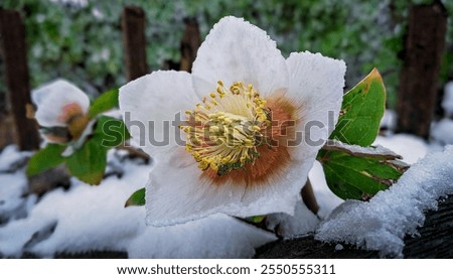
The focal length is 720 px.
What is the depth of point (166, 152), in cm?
24.7
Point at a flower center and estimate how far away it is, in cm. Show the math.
Pixel: (228, 128)
Edges: (199, 167), (255, 90)
Span in pixels = sqrt((255 - 199)^2 + (167 - 90)^2) = 95 px
Real span: about 3.2 cm
Distance from the camera = focal length * real span / span in pixels = 720 * 3.2 / 95 = 24.3 cm
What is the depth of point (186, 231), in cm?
28.5
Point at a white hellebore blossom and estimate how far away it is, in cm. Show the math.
Pixel: (233, 125)
Edges: (146, 185), (339, 60)
Span in pixels = sqrt((339 - 146)^2 + (185 - 60)^2) = 230 px
Real span: about 7.7 cm
Distance from the camera = focal length * real span / span in pixels = 720 * 7.7 / 230 = 24.1 cm
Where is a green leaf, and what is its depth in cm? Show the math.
Pixel: (358, 173)
Edges: (324, 171), (401, 174)
Span in pixels = sqrt((401 - 324)^2 + (174 - 171)^2) = 77 px
Real span: about 2.7 cm
Distance from the camera = focal length * real span / span in pixels = 720 * 2.7 / 77 = 25.2 cm
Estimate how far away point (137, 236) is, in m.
0.295
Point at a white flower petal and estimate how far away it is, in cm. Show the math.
Pixel: (224, 197)
Edges: (146, 193), (301, 187)
Span in pixels = sqrt((301 - 146)^2 + (193 - 187)^2) = 155 px
Real span: about 5.0 cm
Distance from the camera = focal length * real span / span in pixels = 720 * 5.0 / 155 = 23.2 cm
